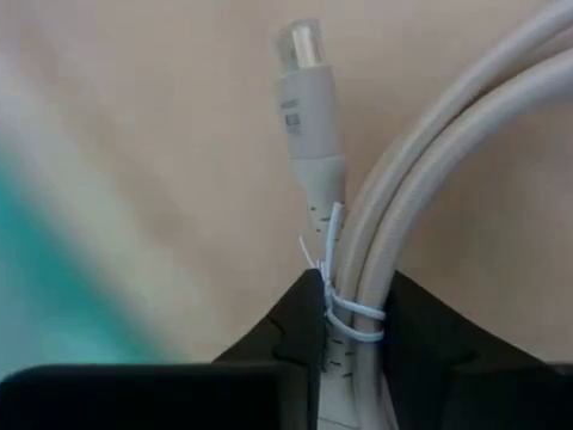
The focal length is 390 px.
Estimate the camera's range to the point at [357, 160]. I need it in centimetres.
~12.2cm
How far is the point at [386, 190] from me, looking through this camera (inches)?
~3.3in
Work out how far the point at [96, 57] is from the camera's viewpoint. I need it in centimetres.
~16.0cm
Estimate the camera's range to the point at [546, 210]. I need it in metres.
~0.103m
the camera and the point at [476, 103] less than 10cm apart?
yes
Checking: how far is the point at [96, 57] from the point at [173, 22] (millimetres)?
~41mm
